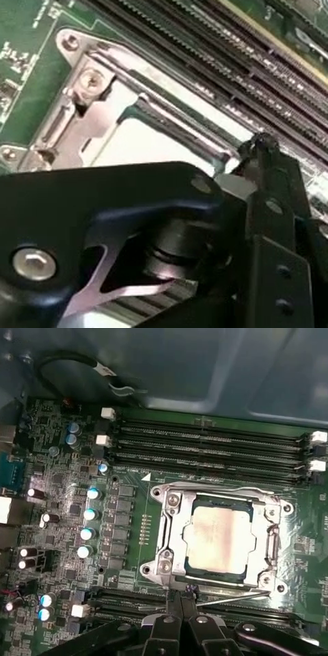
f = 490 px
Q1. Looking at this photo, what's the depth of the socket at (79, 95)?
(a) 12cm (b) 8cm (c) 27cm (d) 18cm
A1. d

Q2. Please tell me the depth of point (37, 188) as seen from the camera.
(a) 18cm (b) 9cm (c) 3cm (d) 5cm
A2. b

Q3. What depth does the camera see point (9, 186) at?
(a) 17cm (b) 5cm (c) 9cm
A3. c

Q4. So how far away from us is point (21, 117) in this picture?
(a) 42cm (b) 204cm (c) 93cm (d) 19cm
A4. d

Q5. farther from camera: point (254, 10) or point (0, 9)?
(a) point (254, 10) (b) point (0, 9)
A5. b

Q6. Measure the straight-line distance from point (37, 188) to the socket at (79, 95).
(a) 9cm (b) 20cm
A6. a

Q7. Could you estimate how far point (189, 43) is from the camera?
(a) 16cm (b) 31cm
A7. a

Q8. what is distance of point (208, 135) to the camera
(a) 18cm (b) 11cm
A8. a

